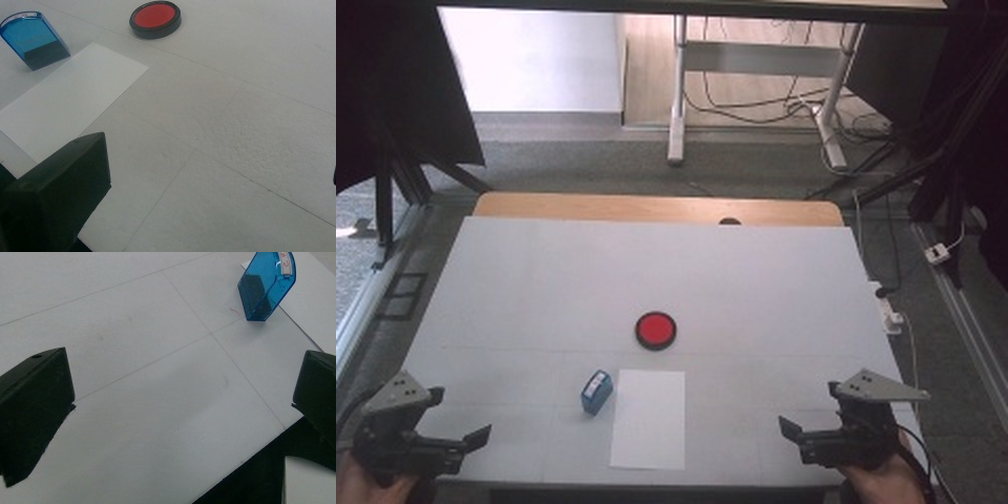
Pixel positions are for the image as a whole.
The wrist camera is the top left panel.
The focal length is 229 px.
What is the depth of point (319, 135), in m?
0.196
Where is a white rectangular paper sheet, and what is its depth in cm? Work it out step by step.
Location: (67, 99)
Opposite edges: (14, 142), (126, 57)
Apparent span = √((126 − 14)² + (142 − 57)²) = 141 px
Physical span ≈ 14.8 cm
Depth = focal length × physical span / apparent span = 229 × 14.8 / 141 = 24.0 cm
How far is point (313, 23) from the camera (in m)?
0.276
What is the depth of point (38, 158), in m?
0.213
